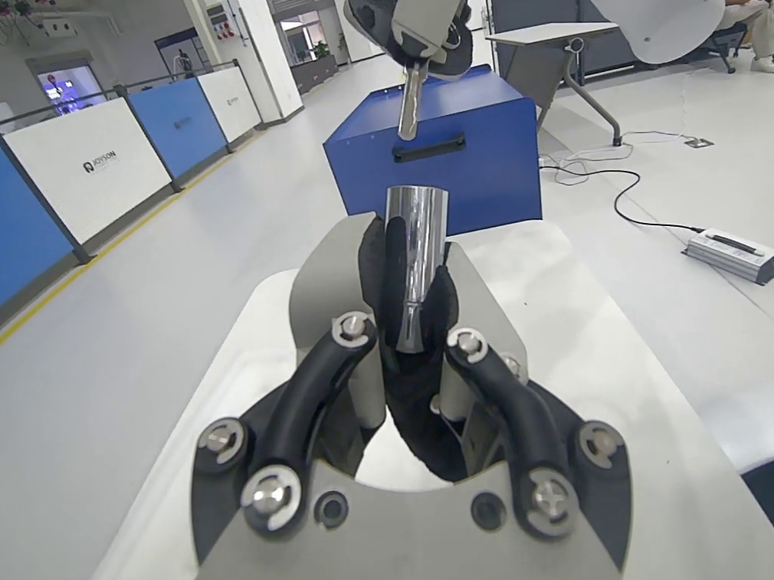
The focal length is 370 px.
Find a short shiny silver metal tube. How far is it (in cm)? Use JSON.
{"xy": [416, 211], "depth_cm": 11.5}
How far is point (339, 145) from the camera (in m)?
0.71
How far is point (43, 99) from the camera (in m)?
4.75
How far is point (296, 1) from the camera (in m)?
6.68
